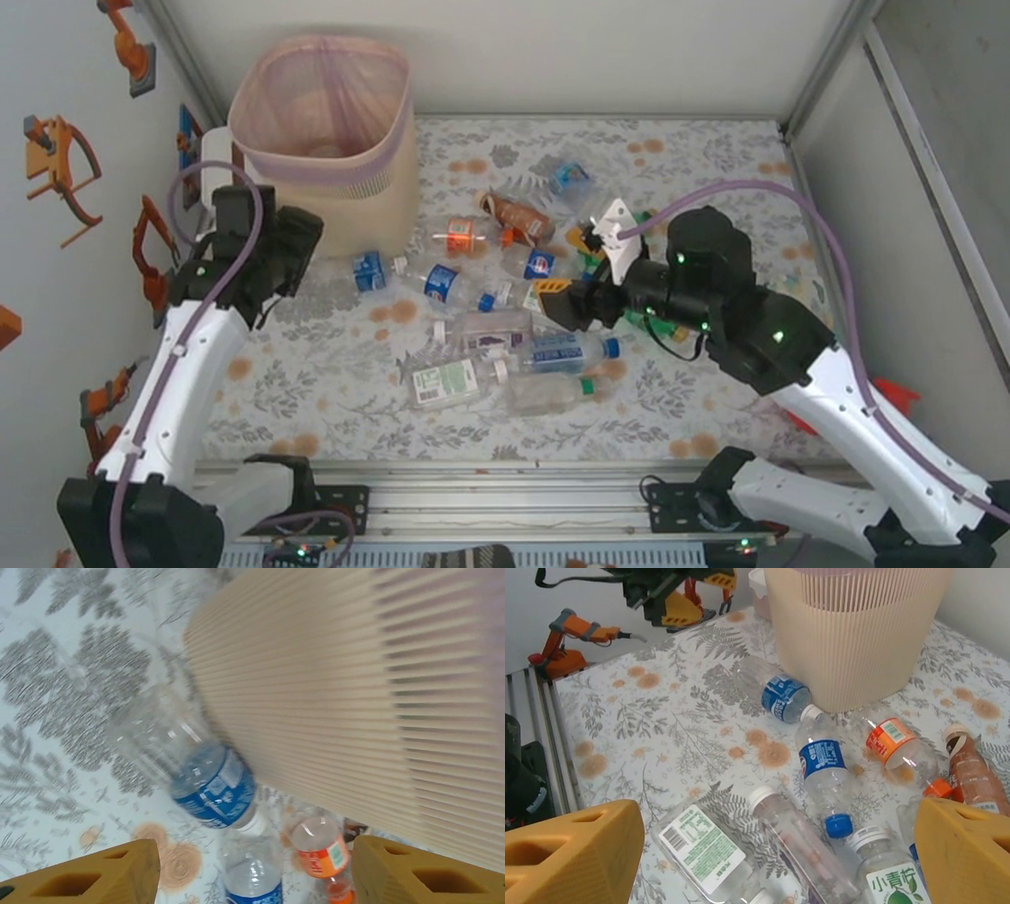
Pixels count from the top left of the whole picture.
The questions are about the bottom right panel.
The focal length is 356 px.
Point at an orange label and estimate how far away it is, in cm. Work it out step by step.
Position in the image: (891, 741)
Edge pixels: (875, 752), (903, 724)
Apparent size = sqrt((903 - 875)^2 + (752 - 724)^2) = 40 px
True size: about 5.2 cm
Distance from the camera = focal length * true size / apparent size = 356 * 5.2 / 40 = 46.3 cm
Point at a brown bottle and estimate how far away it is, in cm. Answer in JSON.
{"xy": [969, 774], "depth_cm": 42.0}
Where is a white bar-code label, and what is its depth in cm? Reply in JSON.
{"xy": [699, 841], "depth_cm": 39.3}
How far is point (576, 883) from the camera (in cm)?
6.5
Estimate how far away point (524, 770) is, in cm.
44.2
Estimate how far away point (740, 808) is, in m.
0.461
